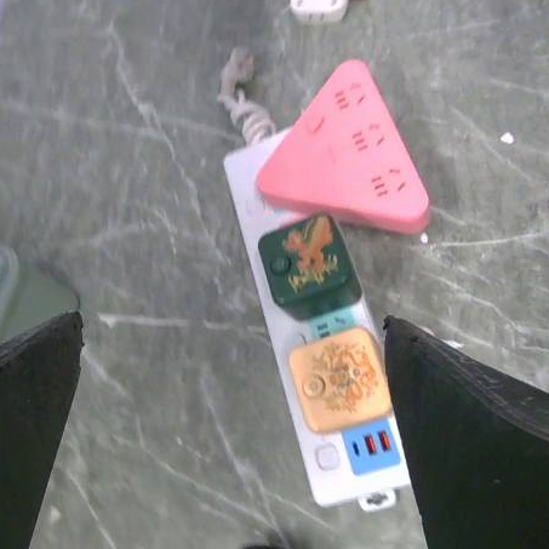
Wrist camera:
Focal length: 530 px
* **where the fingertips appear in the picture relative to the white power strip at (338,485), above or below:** above
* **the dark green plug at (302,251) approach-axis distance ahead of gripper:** 15.2cm
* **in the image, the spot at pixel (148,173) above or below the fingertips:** above
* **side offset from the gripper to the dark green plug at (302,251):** right by 3.8cm
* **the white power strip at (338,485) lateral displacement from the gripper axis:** right by 6.5cm
